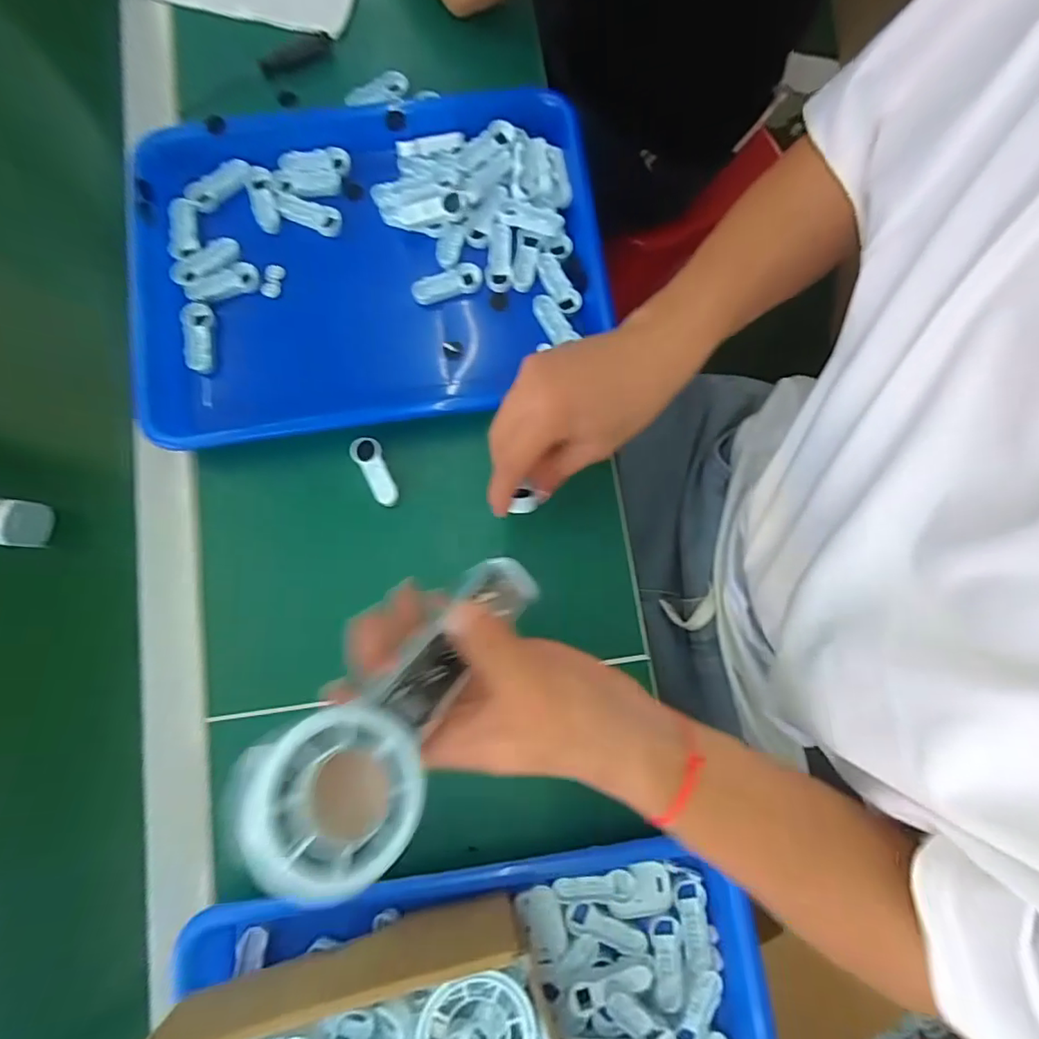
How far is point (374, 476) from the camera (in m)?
0.380
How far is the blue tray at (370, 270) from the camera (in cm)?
40.5
